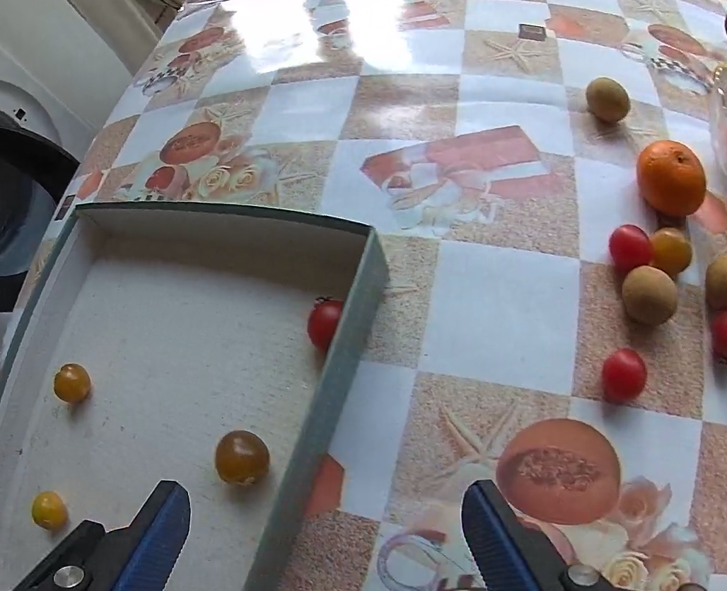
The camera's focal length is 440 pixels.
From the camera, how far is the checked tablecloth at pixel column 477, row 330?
180mm from the camera.

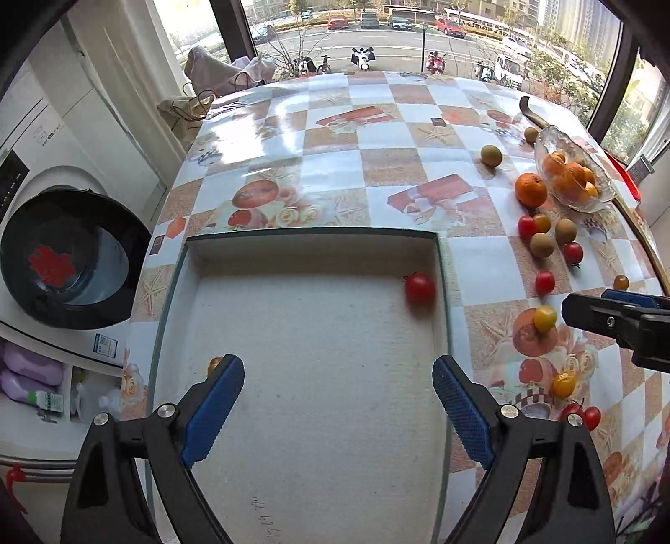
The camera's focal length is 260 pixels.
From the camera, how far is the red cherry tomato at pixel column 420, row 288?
175mm from the camera.

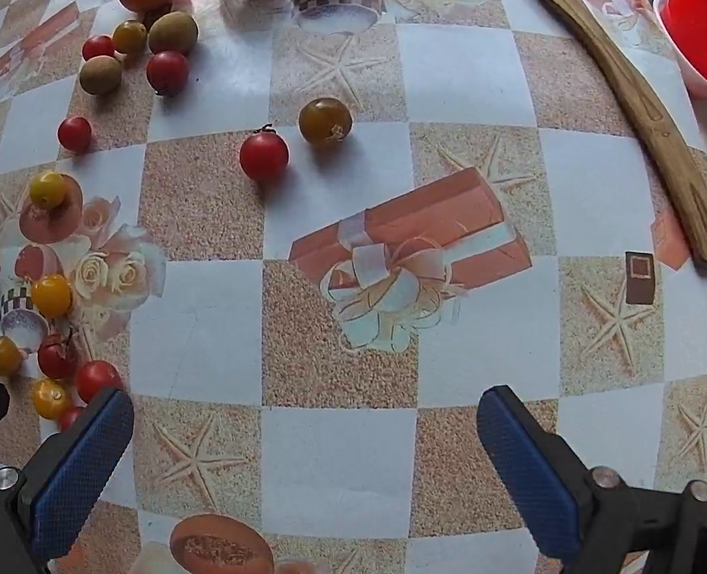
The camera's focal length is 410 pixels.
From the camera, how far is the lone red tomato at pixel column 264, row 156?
162mm from the camera.

